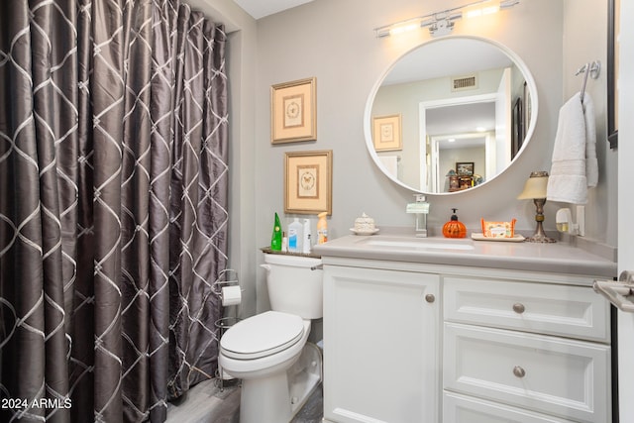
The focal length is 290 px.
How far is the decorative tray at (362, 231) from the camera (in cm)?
172.8
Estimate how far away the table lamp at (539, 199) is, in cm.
139.6
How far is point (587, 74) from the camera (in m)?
1.111
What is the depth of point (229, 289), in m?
1.901
